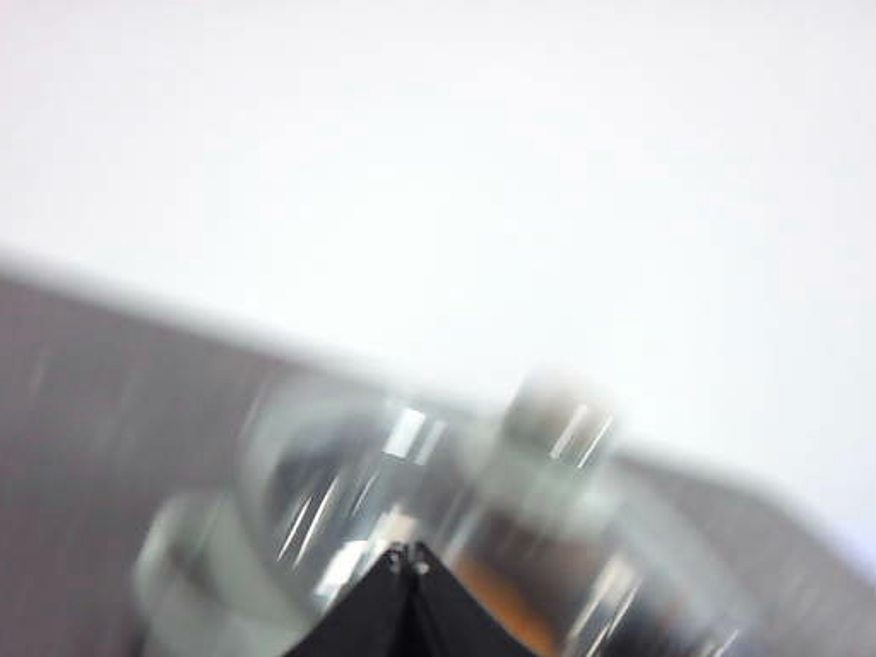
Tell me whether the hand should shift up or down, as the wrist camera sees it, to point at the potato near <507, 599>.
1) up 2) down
2
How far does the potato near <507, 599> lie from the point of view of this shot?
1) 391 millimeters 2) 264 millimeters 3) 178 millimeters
1
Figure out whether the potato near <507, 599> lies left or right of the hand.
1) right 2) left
1
